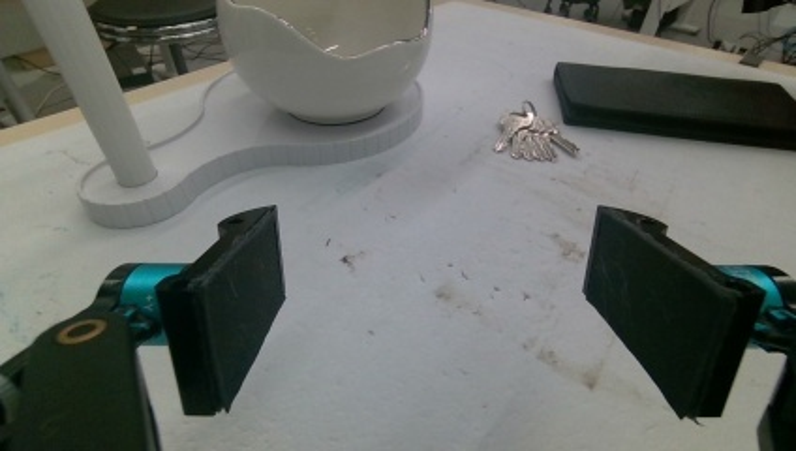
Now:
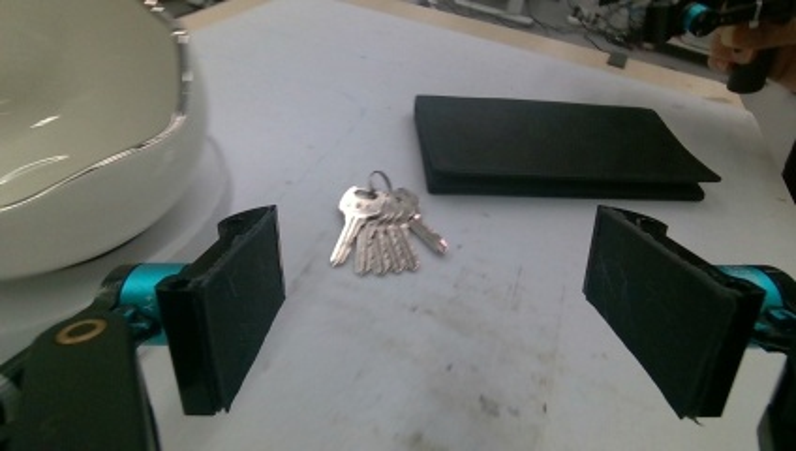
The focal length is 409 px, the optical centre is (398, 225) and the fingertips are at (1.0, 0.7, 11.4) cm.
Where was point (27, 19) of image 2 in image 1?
out of view
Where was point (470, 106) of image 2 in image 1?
[601, 71]
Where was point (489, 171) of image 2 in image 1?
[615, 108]
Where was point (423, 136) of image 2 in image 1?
[561, 88]
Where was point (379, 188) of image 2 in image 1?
[529, 111]
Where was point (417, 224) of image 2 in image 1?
[556, 136]
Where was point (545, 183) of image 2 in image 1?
[662, 124]
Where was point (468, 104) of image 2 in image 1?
[600, 70]
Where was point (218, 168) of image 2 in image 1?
[417, 96]
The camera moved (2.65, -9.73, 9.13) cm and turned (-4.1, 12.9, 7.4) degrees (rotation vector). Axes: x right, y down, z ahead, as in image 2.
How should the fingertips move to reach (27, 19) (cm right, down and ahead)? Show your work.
In image 1: out of view, so can't triangulate
Depth by eye ≈ 17.4 cm
Right of the camera = (x − centre x) × depth / focal length = (27 − 398) × 17.4 / 409 = -15.8 cm
Down from the camera = (y − centre y) × depth / focal length = (19 − 225) × 17.4 / 409 = -8.8 cm
From the fingertips = (right, down, depth) − fingertips = (-15.8, -8.8, 17.4) − (1.0, 0.7, 11.4) = (-16.8, -9.5, 6.0) cm
Between the fingers? no
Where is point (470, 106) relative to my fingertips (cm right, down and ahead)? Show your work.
In image 1: (601, 71)
Lens distortion: small
With the camera's turn undone = (601, 71) rotated by (4.1, -12.9, -7.4) degrees = (479, 31)
Parallax in y = 31 − 106 = -75 px
Pixels from centre = 31 − 225 = -194 px
Depth = (focal length × move down − pixels from centre × move ahead) / parallax = (409 × (-9.73) − (-194) × 9.13) / (-75) = (-3979.57 − (-1771.22)) / (-75) = -2208.35 / (-75) = 29.4 cm
Right of the camera = (x − centre x) × depth / focal length = (470 − 398) × 29.4 / 409 = 5.2 cm
Down from the camera = (y − centre y) × depth / focal length = (106 − 225) × 29.4 / 409 = -8.6 cm
From the fingertips = (right, down, depth) − fingertips = (5.2, -8.6, 29.4) − (1.0, 0.7, 11.4) = (4.2, -9.3, 18.0) cm
Between the fingers? no
